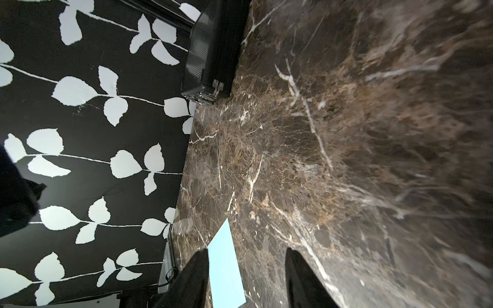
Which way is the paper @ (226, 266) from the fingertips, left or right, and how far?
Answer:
left 3.1 centimetres
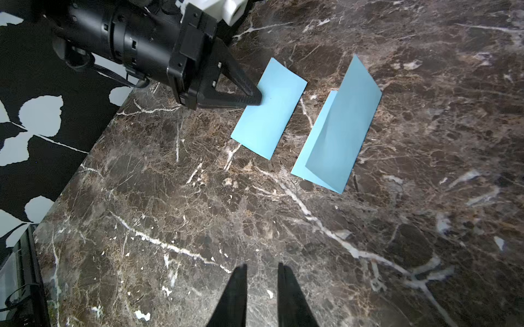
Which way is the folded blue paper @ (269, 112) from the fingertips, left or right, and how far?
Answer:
right 1.1 centimetres
